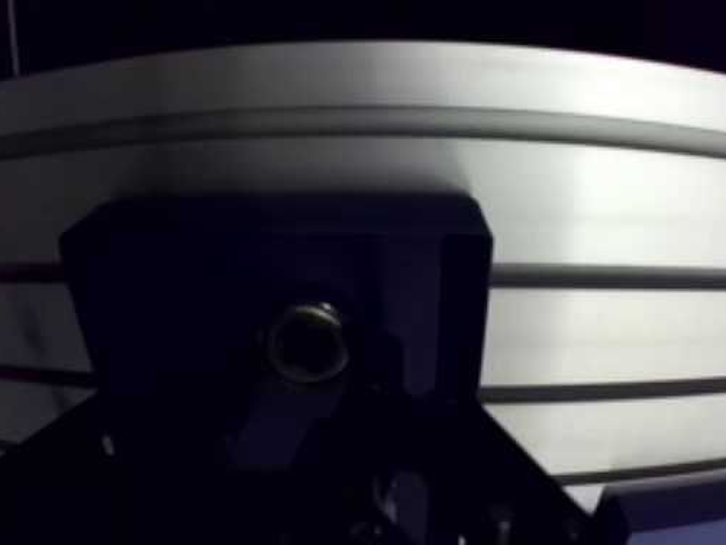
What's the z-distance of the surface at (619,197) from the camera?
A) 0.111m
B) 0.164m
B
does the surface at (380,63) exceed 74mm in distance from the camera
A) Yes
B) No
A
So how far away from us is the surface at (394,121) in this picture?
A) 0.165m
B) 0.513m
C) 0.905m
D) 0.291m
A
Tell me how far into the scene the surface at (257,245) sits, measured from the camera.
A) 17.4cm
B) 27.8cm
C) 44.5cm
A
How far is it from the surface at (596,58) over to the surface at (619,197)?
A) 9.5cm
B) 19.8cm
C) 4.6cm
C
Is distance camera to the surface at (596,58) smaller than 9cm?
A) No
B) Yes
A
